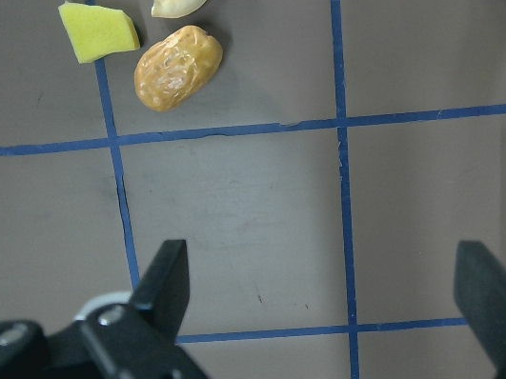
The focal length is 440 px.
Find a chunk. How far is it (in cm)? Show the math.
Position in the image: (178, 67)
Edges: (137, 96), (215, 38)
Size in the image = sqrt((215 - 137)^2 + (96 - 38)^2) = 97 px
Real size ≈ 9.2 cm
Distance = focal length * real size / size in the image = 440 * 9.2 / 97 = 41.7 cm
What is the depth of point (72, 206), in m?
0.471
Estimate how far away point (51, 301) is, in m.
0.486
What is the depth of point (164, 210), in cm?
47.0
